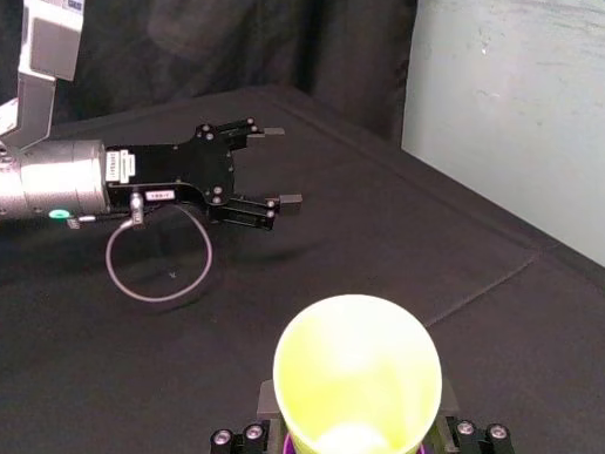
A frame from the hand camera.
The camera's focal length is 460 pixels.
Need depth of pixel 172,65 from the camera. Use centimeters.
76.9
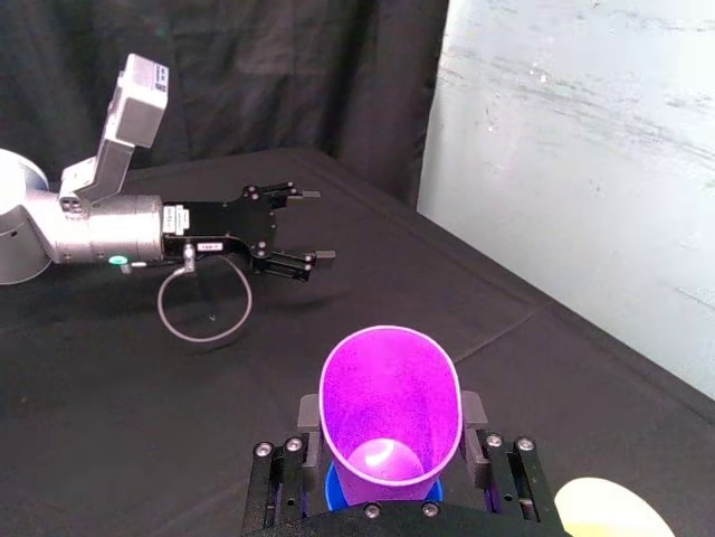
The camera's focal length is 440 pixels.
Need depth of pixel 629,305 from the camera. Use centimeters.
72.8
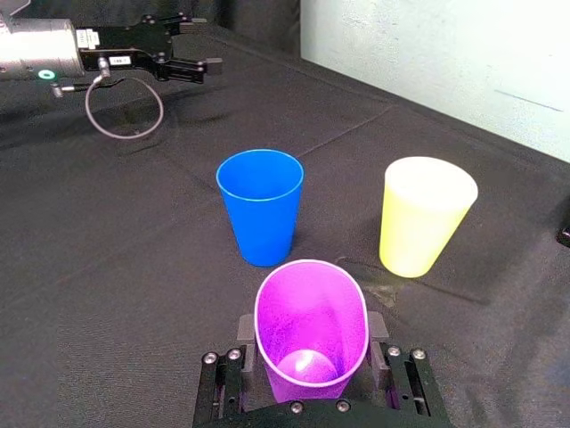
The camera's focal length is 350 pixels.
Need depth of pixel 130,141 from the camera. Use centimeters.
44.4
